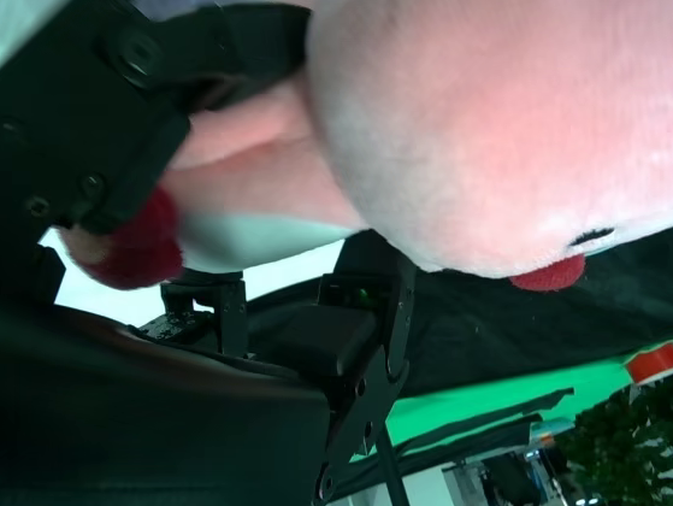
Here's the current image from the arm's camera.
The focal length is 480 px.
As far as I can tell, point (614, 477) is 3037 mm from the camera.
Going straight from point (464, 316) to point (46, 128) covers 770 mm.
Point (464, 316) is more remote from the camera than point (243, 153) by 697 mm.
The photo places point (46, 128) at a depth of 66 mm.
In this photo, of point (623, 278) and point (651, 436), the more distant one is point (651, 436).
Point (653, 372) has a depth from the camera of 819 mm.
The distance from point (614, 477) to point (651, 436) is 364 mm.
